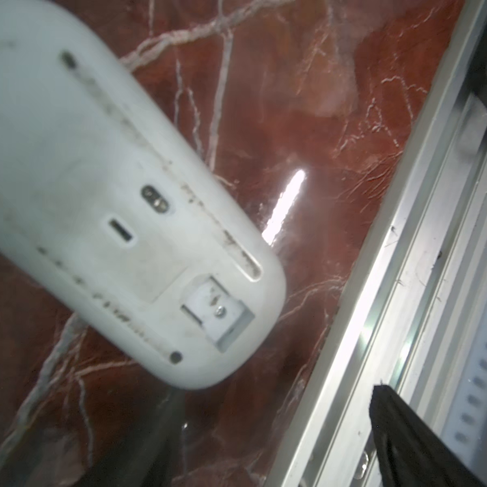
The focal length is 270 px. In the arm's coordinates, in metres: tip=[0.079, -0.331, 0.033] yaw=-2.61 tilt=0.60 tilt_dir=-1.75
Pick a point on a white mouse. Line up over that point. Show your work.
White mouse: pixel (75, 190)
Spot straight below the gripper: (254, 368)
Gap right in the image ≈ -0.056 m
Gap up in the image ≈ 0.063 m
Image right, in the arm's axes = (cos(yaw), sin(yaw)) = (cos(-2.61), sin(-2.61)) = (-0.862, -0.507)
Image up, in the arm's axes = (-sin(yaw), cos(yaw)) = (0.507, -0.862)
Move = gap right × image right + gap up × image up = -0.056 × (-0.862, -0.507) + 0.063 × (0.507, -0.862) = (0.080, -0.026) m
Goal = tip + move = (0.079, -0.331) + (0.080, -0.026) = (0.159, -0.357) m
Distance to move = √(0.080² + (-0.026)²) = 0.084 m
Lined up to begin with (within 0.02 m)? 0.084 ≥ 0.02, so no
